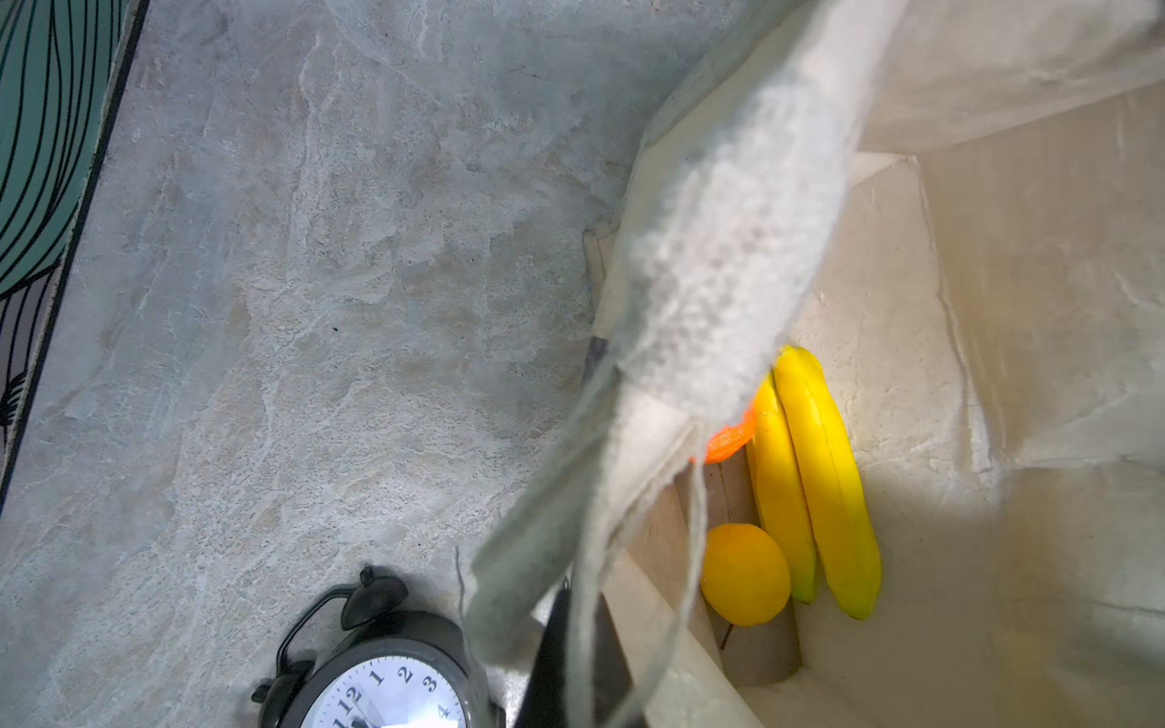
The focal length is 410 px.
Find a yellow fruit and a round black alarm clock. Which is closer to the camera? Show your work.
Yellow fruit: pixel (746, 569), depth ≈ 26.1 cm
Round black alarm clock: pixel (390, 680), depth ≈ 22.4 cm
Depths: 22.4 < 26.1
Closer to the camera: round black alarm clock
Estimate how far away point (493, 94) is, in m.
0.35
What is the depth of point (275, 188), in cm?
30.0
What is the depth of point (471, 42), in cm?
35.4
